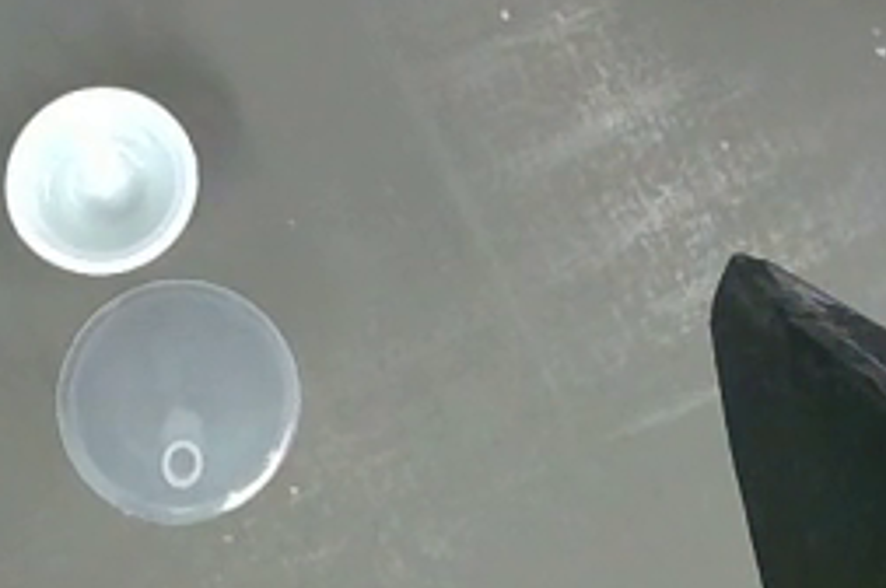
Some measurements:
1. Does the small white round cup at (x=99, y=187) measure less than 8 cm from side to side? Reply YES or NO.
YES
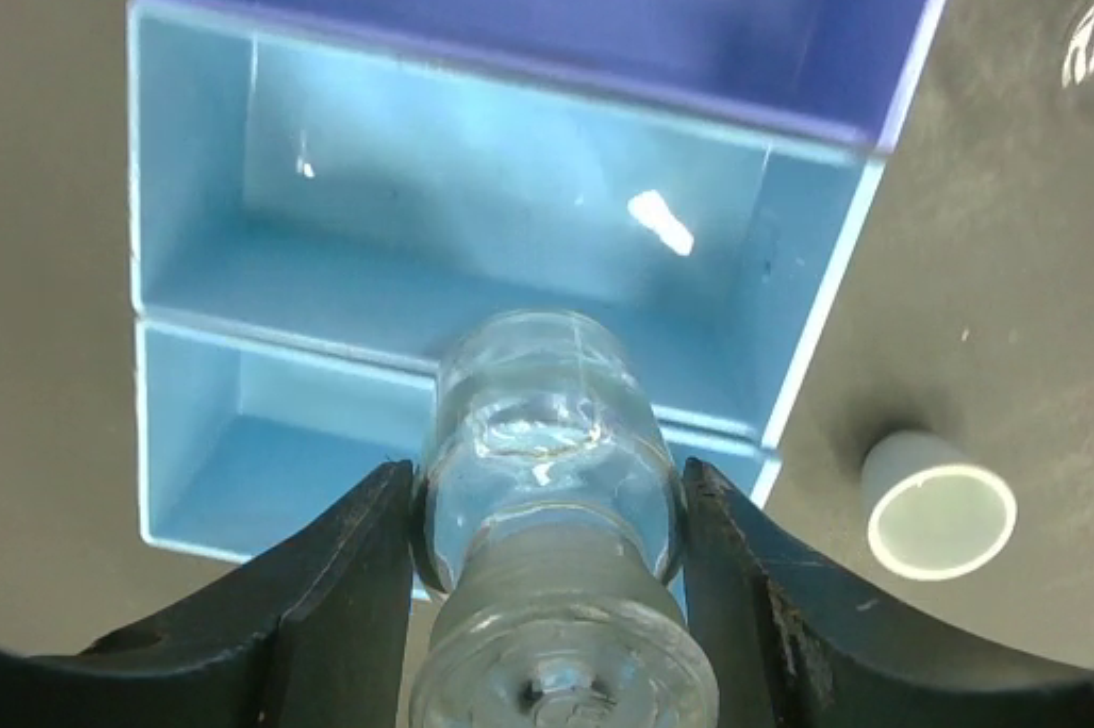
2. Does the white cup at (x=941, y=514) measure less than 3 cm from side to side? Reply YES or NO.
NO
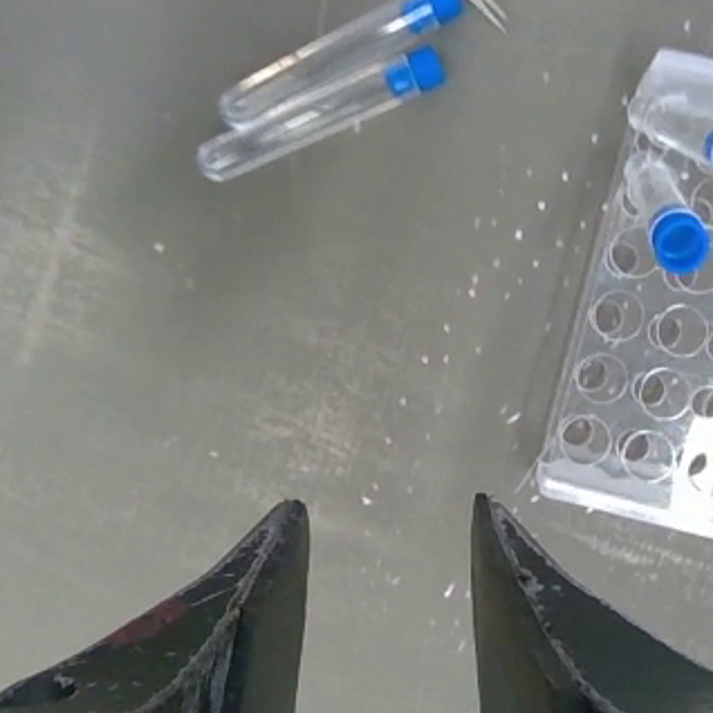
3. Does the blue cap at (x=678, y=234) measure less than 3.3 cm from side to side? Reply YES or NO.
YES
